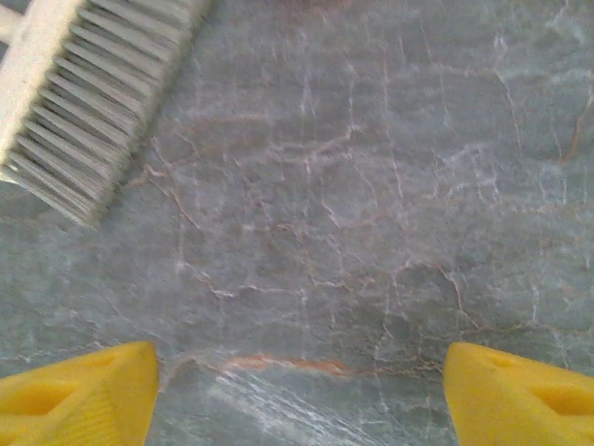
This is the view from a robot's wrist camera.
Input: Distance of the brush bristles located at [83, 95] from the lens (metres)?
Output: The depth is 0.204 metres.
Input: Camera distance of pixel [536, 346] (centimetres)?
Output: I'd say 12.5 centimetres.
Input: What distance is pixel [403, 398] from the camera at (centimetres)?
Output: Pixel [403, 398] sits about 13.7 centimetres away.
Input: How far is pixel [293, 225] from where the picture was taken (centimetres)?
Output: The depth is 16.1 centimetres.
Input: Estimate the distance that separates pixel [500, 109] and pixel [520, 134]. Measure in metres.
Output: I get 0.012 metres.
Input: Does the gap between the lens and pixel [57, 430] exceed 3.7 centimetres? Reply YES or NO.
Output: YES.
